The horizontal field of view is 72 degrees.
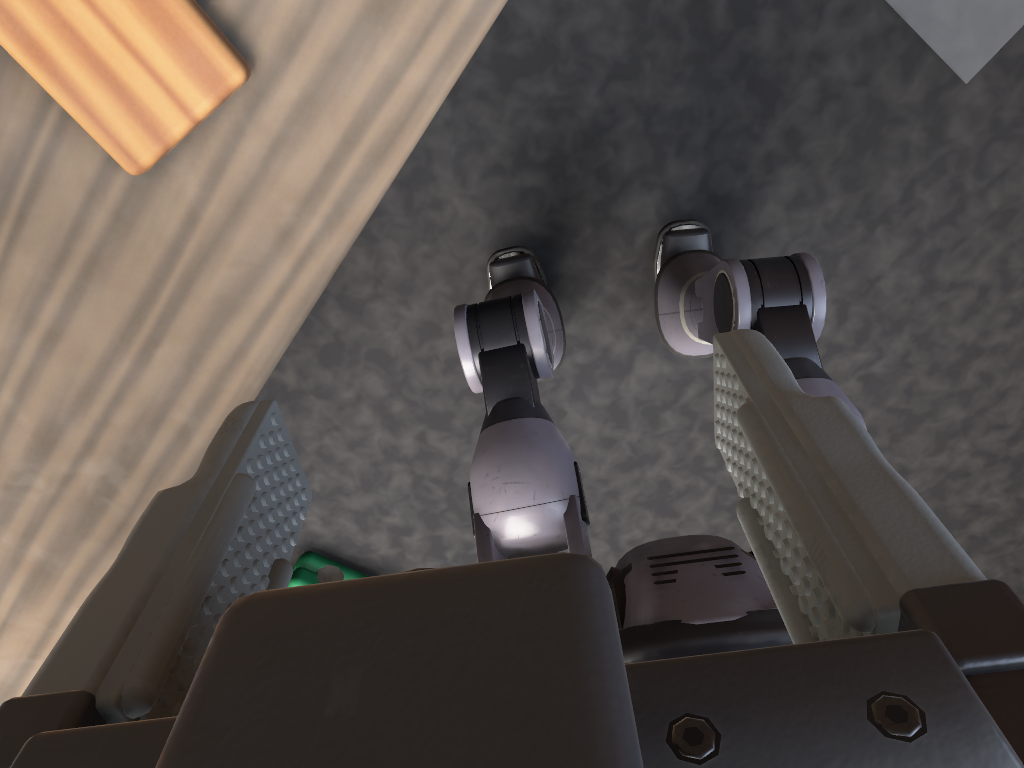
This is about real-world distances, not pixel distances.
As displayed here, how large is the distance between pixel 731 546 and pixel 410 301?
79.6cm

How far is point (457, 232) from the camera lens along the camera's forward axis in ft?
3.983

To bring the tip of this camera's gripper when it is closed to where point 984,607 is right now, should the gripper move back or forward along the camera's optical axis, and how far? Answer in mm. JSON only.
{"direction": "back", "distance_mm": 79}

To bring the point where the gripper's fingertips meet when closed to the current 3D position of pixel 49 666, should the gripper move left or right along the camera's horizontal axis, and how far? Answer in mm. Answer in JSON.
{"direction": "left", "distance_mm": 60}

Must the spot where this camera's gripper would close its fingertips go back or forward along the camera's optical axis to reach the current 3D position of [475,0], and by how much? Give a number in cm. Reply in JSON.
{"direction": "forward", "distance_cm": 19.5}

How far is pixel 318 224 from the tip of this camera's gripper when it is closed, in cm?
29.2

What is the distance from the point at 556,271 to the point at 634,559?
67.1cm

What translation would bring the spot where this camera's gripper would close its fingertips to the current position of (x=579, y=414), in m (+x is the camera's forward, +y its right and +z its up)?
(1.249, 0.138, -0.053)

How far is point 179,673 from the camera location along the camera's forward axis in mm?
104

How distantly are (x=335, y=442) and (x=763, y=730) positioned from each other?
142.5cm

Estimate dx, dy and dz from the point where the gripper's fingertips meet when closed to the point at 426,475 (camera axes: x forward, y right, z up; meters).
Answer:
(1.320, -0.178, -0.185)

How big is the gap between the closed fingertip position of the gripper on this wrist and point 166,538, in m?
0.071

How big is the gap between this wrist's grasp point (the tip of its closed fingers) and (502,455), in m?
0.566

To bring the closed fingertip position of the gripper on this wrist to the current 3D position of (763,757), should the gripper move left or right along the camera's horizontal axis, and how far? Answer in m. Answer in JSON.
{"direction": "right", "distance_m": 0.024}

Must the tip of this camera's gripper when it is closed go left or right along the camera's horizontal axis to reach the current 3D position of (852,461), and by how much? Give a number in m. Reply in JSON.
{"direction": "right", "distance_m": 0.054}

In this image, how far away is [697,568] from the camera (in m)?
0.634

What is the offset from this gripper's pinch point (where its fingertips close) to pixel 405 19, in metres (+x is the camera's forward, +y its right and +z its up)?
(0.198, -0.052, 0.193)

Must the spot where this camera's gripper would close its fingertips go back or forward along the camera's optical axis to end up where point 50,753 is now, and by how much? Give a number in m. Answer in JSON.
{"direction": "back", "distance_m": 0.086}

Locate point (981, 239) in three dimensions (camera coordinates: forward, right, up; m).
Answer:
(1.234, 0.827, 0.254)

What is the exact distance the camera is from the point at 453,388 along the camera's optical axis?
4.501ft
